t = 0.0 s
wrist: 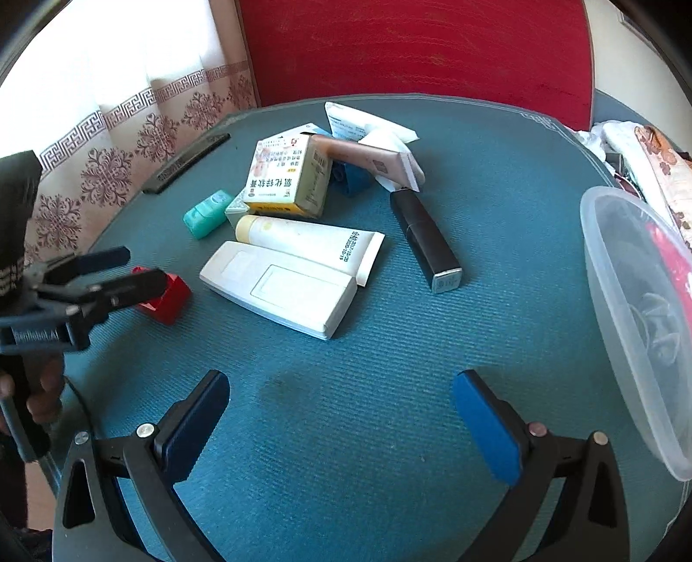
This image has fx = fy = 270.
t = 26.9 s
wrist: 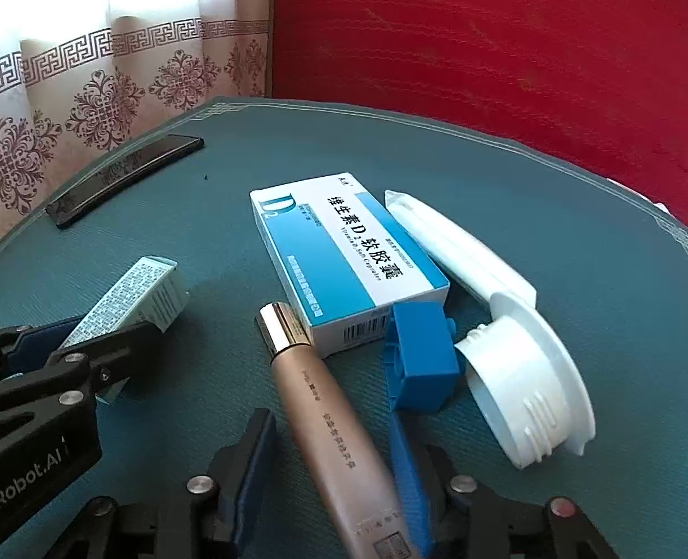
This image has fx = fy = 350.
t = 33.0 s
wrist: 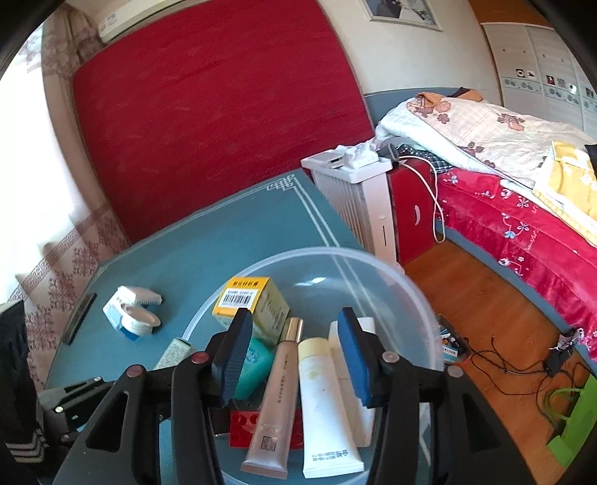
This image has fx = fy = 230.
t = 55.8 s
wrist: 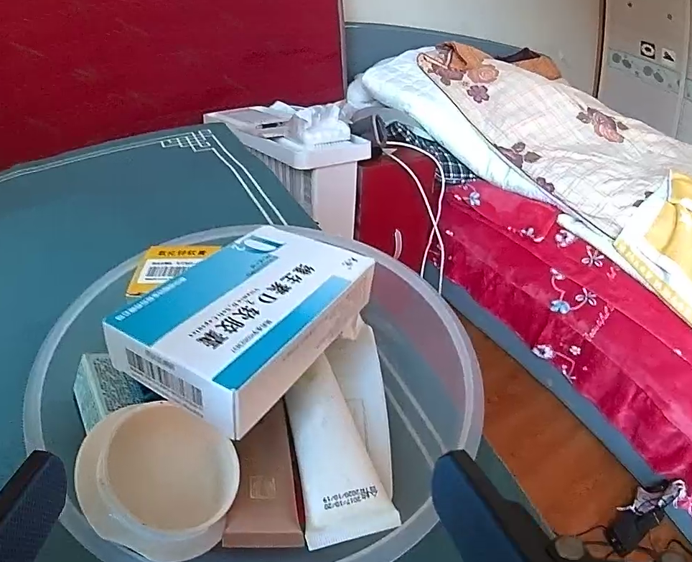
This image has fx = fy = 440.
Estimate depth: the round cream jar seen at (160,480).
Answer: 5.0 inches
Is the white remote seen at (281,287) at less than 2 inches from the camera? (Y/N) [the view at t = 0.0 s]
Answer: N
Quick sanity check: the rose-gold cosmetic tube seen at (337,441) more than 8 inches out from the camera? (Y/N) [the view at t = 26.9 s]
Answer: N
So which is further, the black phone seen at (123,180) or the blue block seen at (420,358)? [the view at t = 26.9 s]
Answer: the black phone
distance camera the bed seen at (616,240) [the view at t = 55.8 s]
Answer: 40.4 inches
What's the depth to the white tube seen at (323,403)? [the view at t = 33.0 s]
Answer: 4.8 inches
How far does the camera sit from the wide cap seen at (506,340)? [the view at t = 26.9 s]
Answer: 3.7 inches
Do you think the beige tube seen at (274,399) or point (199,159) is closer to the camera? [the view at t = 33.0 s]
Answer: the beige tube seen at (274,399)
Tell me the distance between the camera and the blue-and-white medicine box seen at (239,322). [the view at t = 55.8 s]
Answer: 6.1 inches
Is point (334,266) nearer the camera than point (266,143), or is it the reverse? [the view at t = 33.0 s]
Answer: point (334,266)
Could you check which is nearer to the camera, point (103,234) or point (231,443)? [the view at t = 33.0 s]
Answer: point (231,443)
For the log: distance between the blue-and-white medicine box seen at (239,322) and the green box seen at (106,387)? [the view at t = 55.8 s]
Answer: 2.8 inches
